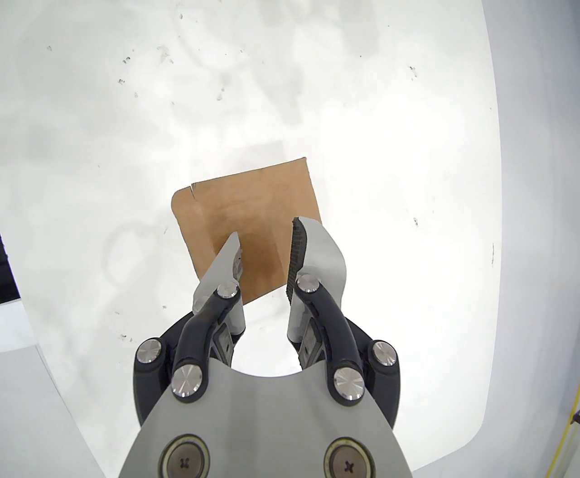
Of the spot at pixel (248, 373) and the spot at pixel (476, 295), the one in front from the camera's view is the spot at pixel (248, 373).
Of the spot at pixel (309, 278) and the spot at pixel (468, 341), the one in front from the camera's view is the spot at pixel (309, 278).
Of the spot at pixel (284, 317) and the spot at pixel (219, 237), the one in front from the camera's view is the spot at pixel (219, 237).
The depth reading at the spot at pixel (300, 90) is 8.8 inches.
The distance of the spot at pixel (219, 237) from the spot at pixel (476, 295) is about 15.0 inches.
